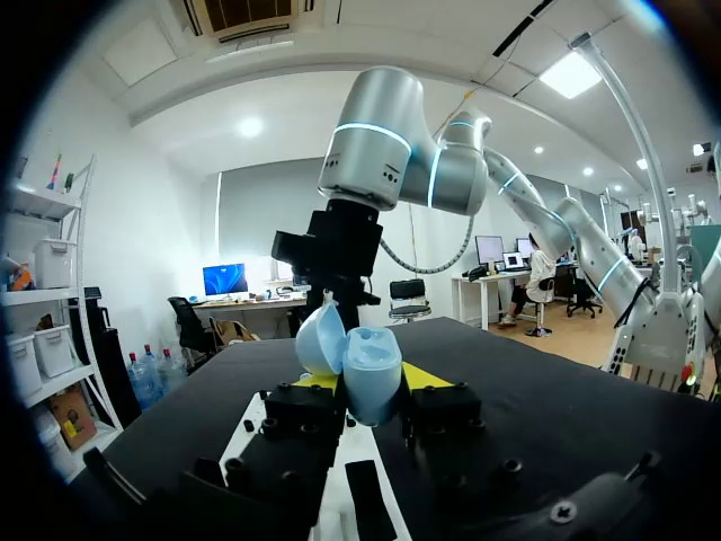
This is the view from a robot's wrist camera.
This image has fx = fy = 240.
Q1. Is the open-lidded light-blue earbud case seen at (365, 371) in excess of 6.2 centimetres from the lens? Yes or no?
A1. yes

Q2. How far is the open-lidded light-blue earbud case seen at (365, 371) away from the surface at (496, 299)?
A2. 315 centimetres

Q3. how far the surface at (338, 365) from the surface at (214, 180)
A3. 347 centimetres

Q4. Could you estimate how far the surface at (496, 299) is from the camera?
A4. 278 centimetres

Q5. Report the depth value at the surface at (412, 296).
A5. 207 centimetres

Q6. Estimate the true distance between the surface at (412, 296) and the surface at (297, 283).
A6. 116 centimetres

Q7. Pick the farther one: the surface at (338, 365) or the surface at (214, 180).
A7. the surface at (214, 180)

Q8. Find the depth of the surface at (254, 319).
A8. 239 centimetres

